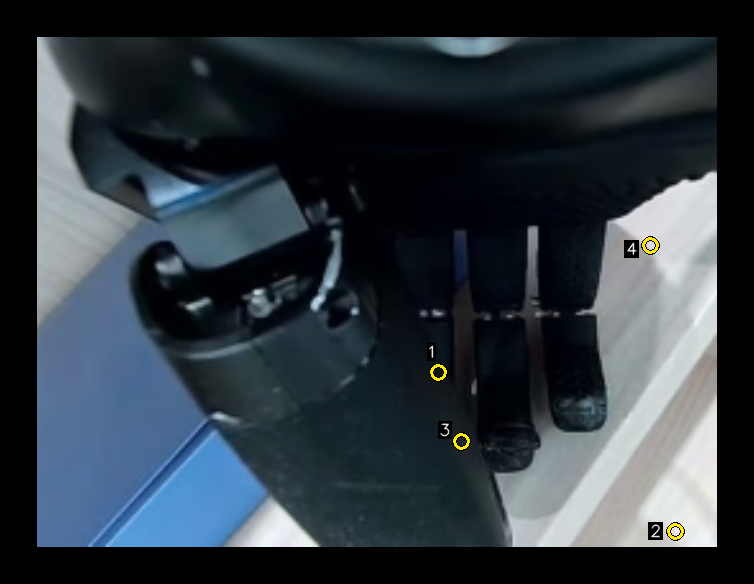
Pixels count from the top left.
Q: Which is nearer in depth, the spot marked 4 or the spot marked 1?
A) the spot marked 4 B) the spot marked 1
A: B
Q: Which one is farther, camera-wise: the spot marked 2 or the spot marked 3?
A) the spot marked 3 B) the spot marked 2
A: B
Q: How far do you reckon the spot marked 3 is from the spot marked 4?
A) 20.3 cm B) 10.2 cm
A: B
